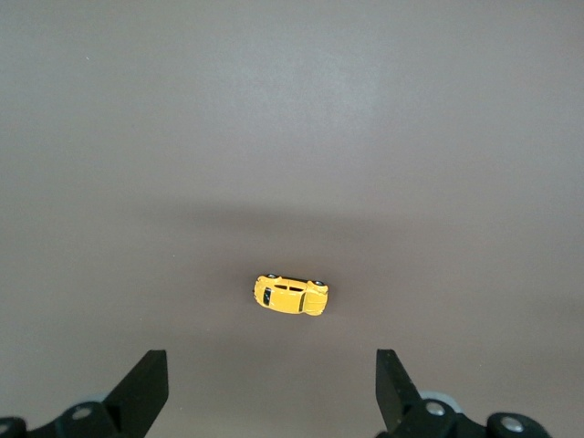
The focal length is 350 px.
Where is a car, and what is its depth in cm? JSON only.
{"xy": [290, 296], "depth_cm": 48.7}
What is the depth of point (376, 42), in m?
0.452
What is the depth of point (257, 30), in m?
0.451
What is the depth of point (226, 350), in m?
0.548
